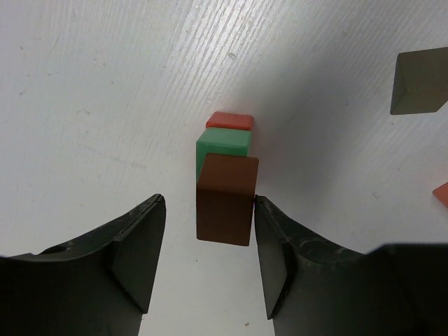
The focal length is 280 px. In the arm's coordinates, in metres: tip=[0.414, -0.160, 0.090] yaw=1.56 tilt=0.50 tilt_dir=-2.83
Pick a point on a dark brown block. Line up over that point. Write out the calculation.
Dark brown block: pixel (227, 178)
Where the gripper would land: (208, 201)
Error right in the image ≈ 0.011 m
Error up in the image ≈ 0.015 m
Image right, in the arm's axes = (cos(yaw), sin(yaw)) = (cos(1.56), sin(1.56)) = (0.011, 1.000)
Image up, in the arm's axes = (-sin(yaw), cos(yaw)) = (-1.000, 0.011)
Move = error right × image right + error up × image up = 0.011 × (0.011, 1.000) + 0.015 × (-1.000, 0.011) = (-0.015, 0.011) m
Goal = tip + move = (0.414, -0.160) + (-0.015, 0.011) = (0.399, -0.149) m
Distance to move = √((-0.015)² + 0.011²) = 0.019 m
Lined up before moving (within 0.02 m)? 0.019 < 0.02, so yes
